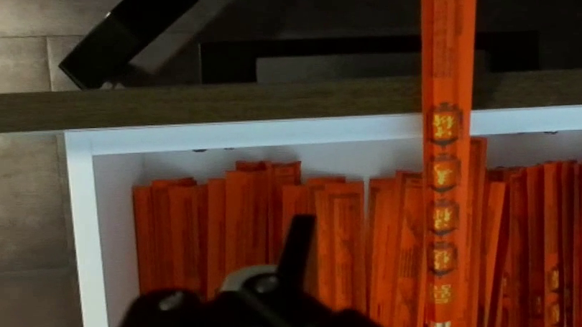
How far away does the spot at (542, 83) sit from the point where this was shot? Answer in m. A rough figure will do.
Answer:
0.26
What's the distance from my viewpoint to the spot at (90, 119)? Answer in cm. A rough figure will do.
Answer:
27
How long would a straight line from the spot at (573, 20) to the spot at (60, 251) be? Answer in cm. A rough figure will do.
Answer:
119
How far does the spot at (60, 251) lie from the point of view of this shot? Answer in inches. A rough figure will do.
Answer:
45
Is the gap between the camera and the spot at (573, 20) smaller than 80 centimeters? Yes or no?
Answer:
no
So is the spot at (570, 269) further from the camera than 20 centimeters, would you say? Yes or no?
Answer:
yes
